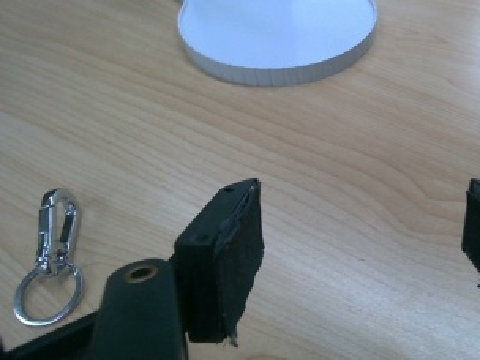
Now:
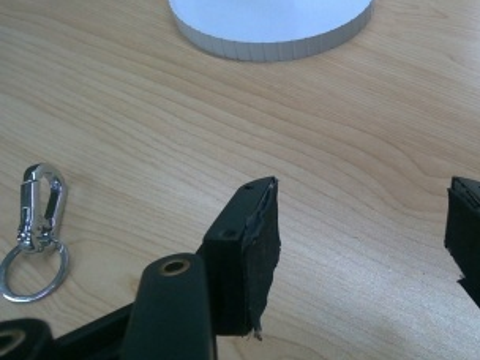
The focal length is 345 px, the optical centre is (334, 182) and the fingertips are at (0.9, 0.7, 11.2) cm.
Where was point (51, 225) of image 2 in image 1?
[66, 248]
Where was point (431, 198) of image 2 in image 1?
[435, 220]
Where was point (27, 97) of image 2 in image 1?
[42, 122]
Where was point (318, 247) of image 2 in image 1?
[326, 269]
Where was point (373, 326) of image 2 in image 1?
[381, 348]
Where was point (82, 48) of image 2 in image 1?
[95, 73]
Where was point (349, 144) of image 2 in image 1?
[354, 167]
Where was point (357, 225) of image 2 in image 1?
[364, 247]
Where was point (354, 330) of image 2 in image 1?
[363, 352]
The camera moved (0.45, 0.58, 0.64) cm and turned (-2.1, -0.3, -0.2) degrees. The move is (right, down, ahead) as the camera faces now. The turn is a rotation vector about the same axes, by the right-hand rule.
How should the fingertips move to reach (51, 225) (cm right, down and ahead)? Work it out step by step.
Same point in image 1: (66, 248)
Lens distortion: small
Without the rotation = (66, 248) rotated by (2.1, 0.3, 0.2) degrees = (70, 234)
Disparity in x = 70 - 51 = 19 px
Pixels from centre = 70 - 334 = -264 px
Depth = (focal length · move right - pixels from centre · move ahead) / disparity = (345 · 0.45 - (-264) · 0.64) / 19 = (155.25 - (-168.96)) / 19 = 324.21 / 19 = 17.1 cm
Right of the camera ≈ -14.2 cm
Down from the camera ≈ 2.1 cm
Offset = (right, down, depth) - fingertips = (-14.2, 2.1, 17.1) - (0.9, 0.7, 11.2) = (-15.1, 1.4, 5.9) cm
Would the fingertips close on that exact spot? no
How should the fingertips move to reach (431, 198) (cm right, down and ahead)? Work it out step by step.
Same point in image 1: (435, 220)
Lens distortion: small
Without the rotation = (435, 220) rotated by (2.1, 0.3, 0.2) degrees = (437, 208)
Disparity in y = 208 - 198 = 10 px
Pixels from centre = 208 - 182 = 26 px
Depth = (focal length · move down - pixels from centre · move ahead) / disparity = (345 · 0.58 - 26 · 0.64) / 10 = (200.1 - 16.64) / 10 = 183.46 / 10 = 18.3 cm
Right of the camera = (x - centre x) · depth / focal length = (431 - 334) · 18.3 / 345 = 5.1 cm
Down from the camera = (y - centre y) · depth / focal length = (198 - 182) · 18.3 / 345 = 0.8 cm
Offset = (right, down, depth) - fingertips = (5.1, 0.8, 18.3) - (0.9, 0.7, 11.2) = (4.2, 0.1, 7.1) cm
Would the fingertips close on that exact spot? no
